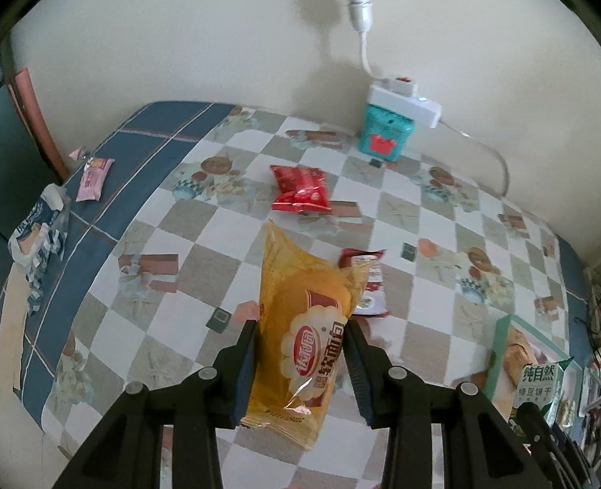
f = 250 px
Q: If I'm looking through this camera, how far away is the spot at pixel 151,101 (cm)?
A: around 49.3 cm
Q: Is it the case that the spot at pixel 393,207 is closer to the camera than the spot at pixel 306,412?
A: no
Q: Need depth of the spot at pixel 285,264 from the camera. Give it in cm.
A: around 10.8 cm
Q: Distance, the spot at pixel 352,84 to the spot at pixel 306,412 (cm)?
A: around 46.1 cm
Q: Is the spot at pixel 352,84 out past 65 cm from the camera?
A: no
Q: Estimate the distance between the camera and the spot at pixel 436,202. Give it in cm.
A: around 35.6 cm
